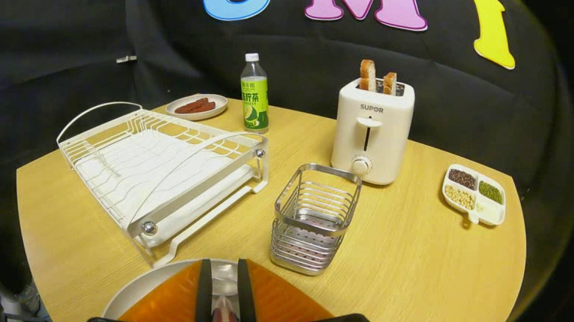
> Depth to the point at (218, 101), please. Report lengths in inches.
The camera is 29in from the point at (218, 101).
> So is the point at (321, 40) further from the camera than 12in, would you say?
Yes.
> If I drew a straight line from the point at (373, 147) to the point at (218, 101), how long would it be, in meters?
Estimated: 0.56m.
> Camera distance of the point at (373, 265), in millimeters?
I'd say 253mm.
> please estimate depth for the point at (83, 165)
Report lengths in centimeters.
The camera is 40cm from the point at (83, 165).
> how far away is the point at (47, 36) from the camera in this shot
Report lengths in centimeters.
50cm or so.
